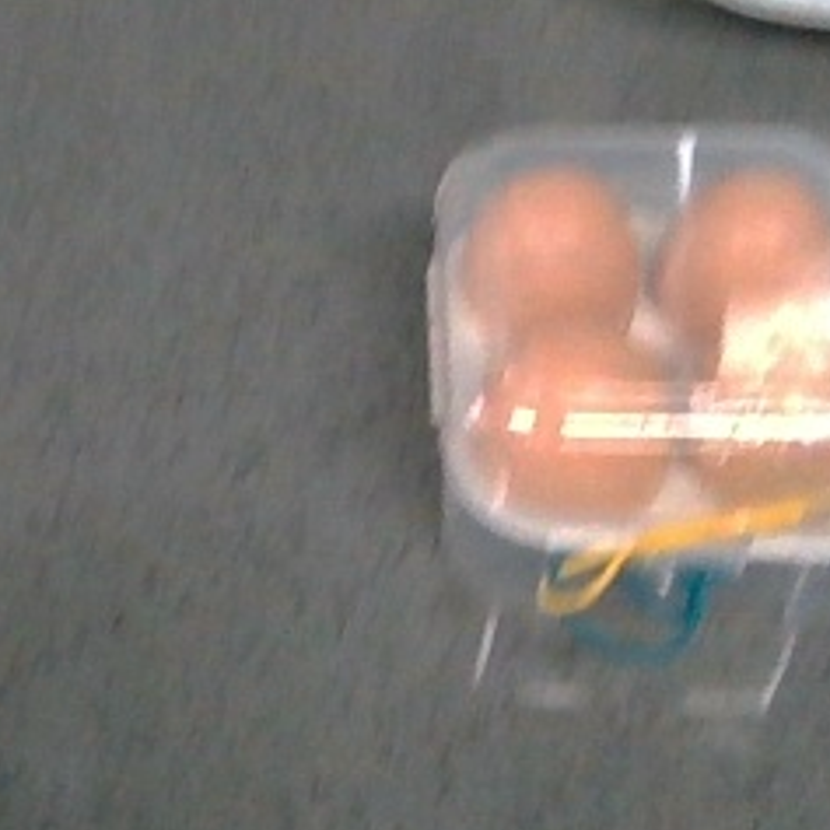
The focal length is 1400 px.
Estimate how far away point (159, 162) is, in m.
0.428
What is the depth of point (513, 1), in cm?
48.1
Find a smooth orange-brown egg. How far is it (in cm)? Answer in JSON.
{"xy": [544, 253], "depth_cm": 31.3}
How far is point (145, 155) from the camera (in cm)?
43.0
